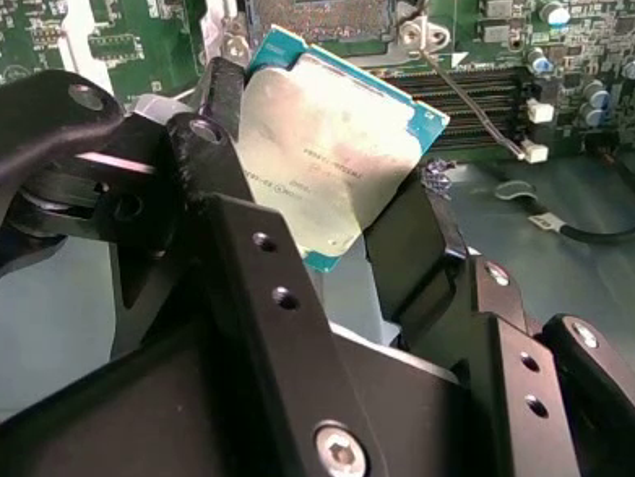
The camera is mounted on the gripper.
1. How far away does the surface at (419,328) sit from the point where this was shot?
About 0.125 m
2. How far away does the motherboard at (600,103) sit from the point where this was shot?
About 0.273 m
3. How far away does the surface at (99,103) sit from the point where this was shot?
About 0.101 m
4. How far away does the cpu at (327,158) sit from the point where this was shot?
About 0.141 m
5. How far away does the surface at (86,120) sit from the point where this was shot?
About 0.096 m
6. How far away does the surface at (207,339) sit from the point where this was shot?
About 0.079 m
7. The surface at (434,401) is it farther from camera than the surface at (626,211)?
No
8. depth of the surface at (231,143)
About 0.113 m
